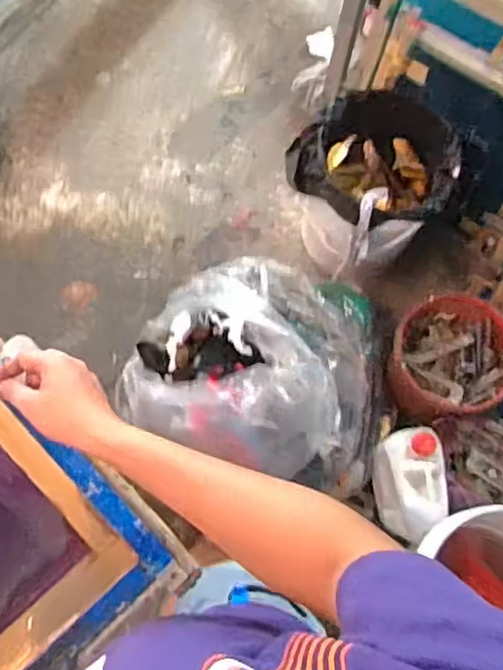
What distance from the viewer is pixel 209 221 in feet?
5.401

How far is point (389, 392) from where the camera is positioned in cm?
143.8

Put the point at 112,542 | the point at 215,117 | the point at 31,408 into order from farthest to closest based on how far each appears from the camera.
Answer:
the point at 215,117
the point at 112,542
the point at 31,408

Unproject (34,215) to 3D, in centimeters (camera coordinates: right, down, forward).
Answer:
(-53.9, -29.6, 162.6)

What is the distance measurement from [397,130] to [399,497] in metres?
0.774

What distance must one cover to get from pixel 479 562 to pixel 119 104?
4.642ft

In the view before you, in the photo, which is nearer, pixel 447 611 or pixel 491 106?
pixel 447 611

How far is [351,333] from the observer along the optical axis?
140.9 cm

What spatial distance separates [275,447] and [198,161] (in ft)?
2.752

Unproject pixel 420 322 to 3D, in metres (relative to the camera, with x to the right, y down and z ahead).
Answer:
(0.355, -0.026, 1.392)

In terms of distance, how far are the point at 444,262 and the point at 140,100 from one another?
0.908m

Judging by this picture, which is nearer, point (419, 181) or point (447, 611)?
point (447, 611)

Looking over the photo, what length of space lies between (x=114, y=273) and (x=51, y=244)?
17.1 centimetres

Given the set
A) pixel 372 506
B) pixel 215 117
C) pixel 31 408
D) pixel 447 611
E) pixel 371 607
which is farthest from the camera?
pixel 215 117

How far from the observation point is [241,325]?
140.5cm

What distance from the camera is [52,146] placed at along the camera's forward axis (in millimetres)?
1702

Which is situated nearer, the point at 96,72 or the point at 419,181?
the point at 419,181

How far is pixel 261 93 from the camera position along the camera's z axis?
1.693 meters

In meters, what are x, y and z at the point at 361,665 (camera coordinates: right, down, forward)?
(0.054, 0.163, 0.326)

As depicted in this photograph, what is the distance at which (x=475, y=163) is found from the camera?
1431mm

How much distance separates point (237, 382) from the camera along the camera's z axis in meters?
1.270

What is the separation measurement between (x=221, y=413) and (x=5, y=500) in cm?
62.5

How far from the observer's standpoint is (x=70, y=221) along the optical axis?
1.631 m
